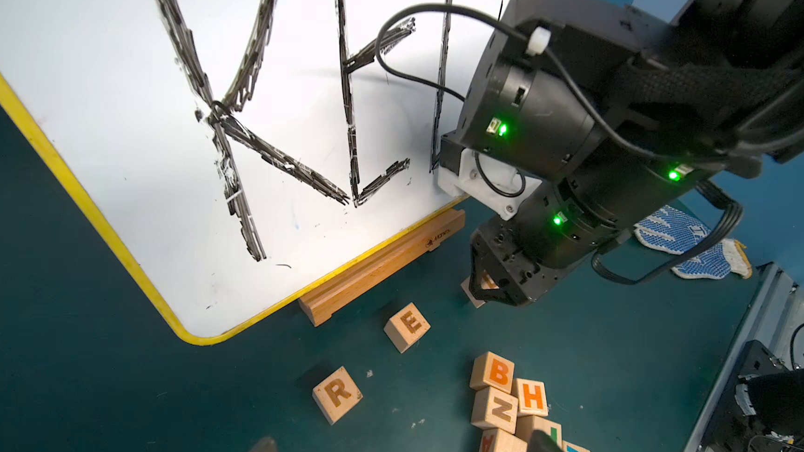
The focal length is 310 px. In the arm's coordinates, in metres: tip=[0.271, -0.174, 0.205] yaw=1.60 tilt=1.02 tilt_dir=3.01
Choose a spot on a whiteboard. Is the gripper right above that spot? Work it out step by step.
Whiteboard: pixel (69, 27)
Going straight down, the gripper lands at: (342, 445)
Error right in the picture ≈ -0.135 m
Error up in the picture ≈ 0.129 m
Picture right, in the arm's axes = (cos(yaw), sin(yaw)) = (cos(1.60), sin(1.60)) = (-0.029, 1.000)
Picture up, in the arm's axes = (-sin(yaw), cos(yaw)) = (-1.000, -0.029)
Move = error right * picture right + error up * picture up = -0.135 * (-0.029, 1.000) + 0.129 * (-1.000, -0.029) = (-0.125, -0.139) m
Goal = tip + move = (0.271, -0.174) + (-0.125, -0.139) = (0.146, -0.313) m
Distance to move = sqrt((-0.125)^2 + (-0.139)^2) = 0.187 m
Lined up (within 0.02 m)? 0.187 >= 0.02, so no
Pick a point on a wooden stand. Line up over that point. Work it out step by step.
Wooden stand: pixel (323, 300)
Going straight down, the gripper lands at: (342, 445)
Error right in the picture ≈ -0.028 m
Error up in the picture ≈ 0.094 m
Picture right, in the arm's axes = (cos(yaw), sin(yaw)) = (cos(1.60), sin(1.60)) = (-0.029, 1.000)
Picture up, in the arm's axes = (-sin(yaw), cos(yaw)) = (-1.000, -0.029)
Move = error right * picture right + error up * picture up = -0.028 * (-0.029, 1.000) + 0.094 * (-1.000, -0.029) = (-0.093, -0.031) m
Goal = tip + move = (0.271, -0.174) + (-0.093, -0.031) = (0.178, -0.205) m
Distance to move = sqrt((-0.093)^2 + (-0.031)^2) = 0.098 m
Already lined up (within 0.02 m)? 0.098 >= 0.02, so no
